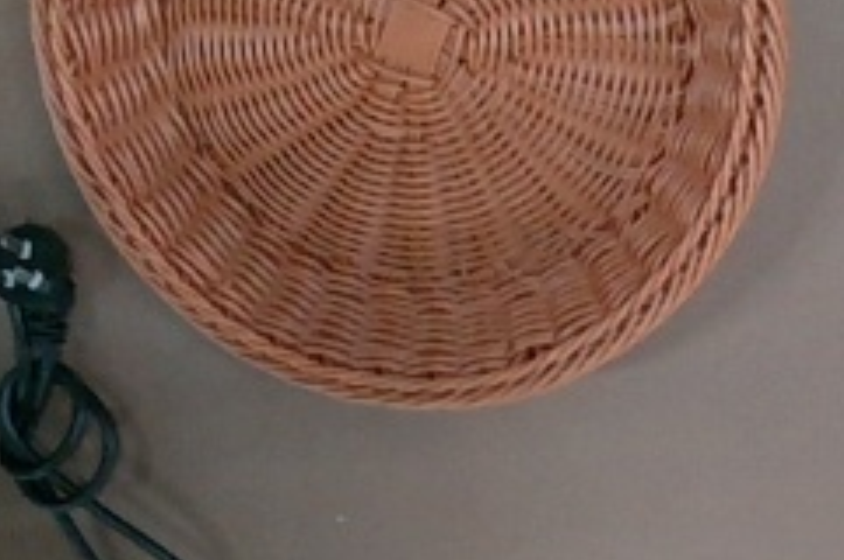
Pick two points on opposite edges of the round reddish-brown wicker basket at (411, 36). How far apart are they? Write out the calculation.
True size ≈ 28.7 cm
Opposite edges: (36, 12), (782, 12)
Apparent size = 782 - 36 = 746 px
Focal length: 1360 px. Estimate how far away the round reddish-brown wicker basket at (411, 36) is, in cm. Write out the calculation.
Distance from the camera = focal length * true size / apparent size = 1360 * 28.7 / 746 = 52.3 cm
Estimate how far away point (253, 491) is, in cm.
66.4
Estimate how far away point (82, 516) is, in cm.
68.1
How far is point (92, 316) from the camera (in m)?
0.639
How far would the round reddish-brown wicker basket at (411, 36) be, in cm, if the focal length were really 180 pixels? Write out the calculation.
Distance from the camera = focal length * true size / apparent size = 180 * 28.7 / 746 = 6.9 cm
